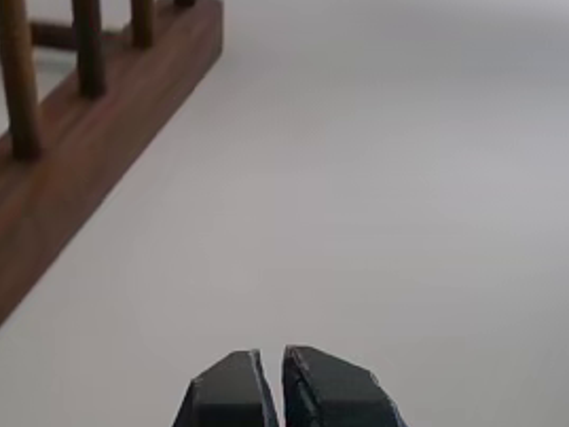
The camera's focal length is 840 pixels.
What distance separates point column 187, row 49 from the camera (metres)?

Around 0.276 m

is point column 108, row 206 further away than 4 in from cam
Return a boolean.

True

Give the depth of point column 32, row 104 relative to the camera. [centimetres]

Around 19.7 cm

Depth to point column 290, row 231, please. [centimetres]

Around 21.6 cm

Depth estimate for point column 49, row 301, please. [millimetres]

Around 187 mm

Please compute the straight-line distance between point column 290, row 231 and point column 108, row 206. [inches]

Around 1.9 in

